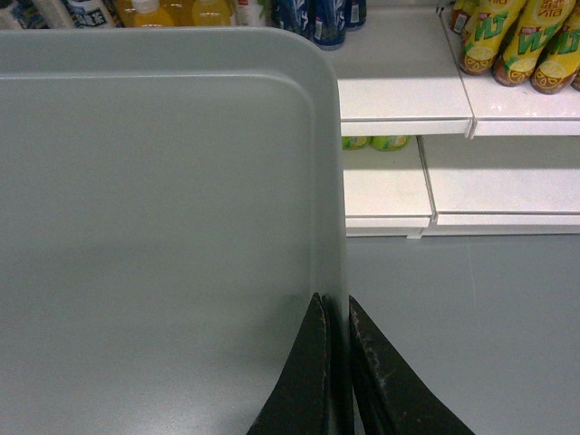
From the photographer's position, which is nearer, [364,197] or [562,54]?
[562,54]

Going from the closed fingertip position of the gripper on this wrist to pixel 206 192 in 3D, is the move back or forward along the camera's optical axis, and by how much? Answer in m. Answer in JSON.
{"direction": "forward", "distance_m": 0.023}

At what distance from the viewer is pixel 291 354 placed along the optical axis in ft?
0.244

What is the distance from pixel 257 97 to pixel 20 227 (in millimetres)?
97

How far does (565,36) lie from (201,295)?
2.514ft

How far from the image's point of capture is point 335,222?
0.352 ft

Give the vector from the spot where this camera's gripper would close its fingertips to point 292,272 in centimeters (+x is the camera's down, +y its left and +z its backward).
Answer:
(-0.7, 1.0, -1.4)

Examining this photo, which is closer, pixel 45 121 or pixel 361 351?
pixel 361 351

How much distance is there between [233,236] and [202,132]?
48 mm

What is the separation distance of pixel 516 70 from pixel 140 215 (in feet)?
2.527

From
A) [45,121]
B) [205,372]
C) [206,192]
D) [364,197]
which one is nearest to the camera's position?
[205,372]

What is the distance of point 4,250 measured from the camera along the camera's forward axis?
0.115 meters

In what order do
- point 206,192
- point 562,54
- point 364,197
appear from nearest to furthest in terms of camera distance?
point 206,192 < point 562,54 < point 364,197

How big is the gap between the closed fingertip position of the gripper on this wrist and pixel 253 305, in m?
0.023

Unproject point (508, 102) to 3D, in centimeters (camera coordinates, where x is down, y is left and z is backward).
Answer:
(-22.8, -40.3, -68.3)

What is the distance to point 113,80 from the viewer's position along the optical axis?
15.0 centimetres

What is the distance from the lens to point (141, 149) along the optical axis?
0.446ft

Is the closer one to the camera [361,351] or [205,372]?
[361,351]

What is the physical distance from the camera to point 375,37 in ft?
2.596

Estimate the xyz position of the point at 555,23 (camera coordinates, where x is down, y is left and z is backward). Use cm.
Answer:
(-32.5, -42.2, -58.6)

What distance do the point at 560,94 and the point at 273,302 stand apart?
32.25 inches

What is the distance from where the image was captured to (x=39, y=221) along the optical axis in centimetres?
12.2

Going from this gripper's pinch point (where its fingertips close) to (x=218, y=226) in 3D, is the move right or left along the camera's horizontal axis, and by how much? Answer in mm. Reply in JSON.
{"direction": "left", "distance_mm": 34}

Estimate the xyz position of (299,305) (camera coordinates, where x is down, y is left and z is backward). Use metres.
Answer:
(0.025, -0.001, -0.110)

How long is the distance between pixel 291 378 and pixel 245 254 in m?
0.054

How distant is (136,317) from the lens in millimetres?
105

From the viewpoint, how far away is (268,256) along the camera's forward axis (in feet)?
0.383
